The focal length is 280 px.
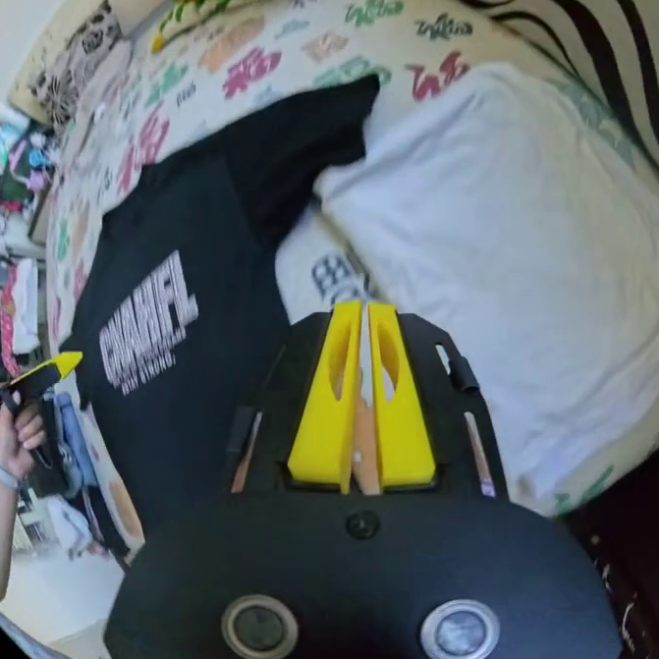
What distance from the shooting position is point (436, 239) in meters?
0.195

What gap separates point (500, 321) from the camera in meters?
0.180

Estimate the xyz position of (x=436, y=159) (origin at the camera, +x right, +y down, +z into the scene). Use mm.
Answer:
(85, -140, 189)

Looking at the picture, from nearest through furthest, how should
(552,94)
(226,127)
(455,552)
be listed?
(455,552), (552,94), (226,127)

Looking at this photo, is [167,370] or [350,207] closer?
[350,207]

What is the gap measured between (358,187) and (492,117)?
139 millimetres

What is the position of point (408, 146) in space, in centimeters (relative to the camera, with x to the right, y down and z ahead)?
(6.0, -14.8, 18.8)

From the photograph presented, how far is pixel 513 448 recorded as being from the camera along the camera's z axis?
17.1 centimetres

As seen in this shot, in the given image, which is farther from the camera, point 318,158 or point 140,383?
point 140,383

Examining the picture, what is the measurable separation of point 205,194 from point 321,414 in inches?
13.15

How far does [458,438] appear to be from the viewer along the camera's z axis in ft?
0.208

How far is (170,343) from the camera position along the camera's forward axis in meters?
0.327

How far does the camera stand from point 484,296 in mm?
185

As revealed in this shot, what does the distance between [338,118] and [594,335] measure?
0.308m

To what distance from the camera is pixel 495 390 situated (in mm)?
177

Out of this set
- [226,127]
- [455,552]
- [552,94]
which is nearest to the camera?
[455,552]

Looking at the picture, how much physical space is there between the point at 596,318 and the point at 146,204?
573 millimetres

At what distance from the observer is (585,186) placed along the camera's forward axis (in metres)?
0.147

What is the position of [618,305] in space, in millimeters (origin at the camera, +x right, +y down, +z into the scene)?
(228, -15, 141)

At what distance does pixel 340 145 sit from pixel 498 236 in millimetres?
167

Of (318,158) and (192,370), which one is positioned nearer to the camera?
(318,158)

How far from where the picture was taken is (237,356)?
28.2cm

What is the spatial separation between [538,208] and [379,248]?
137mm
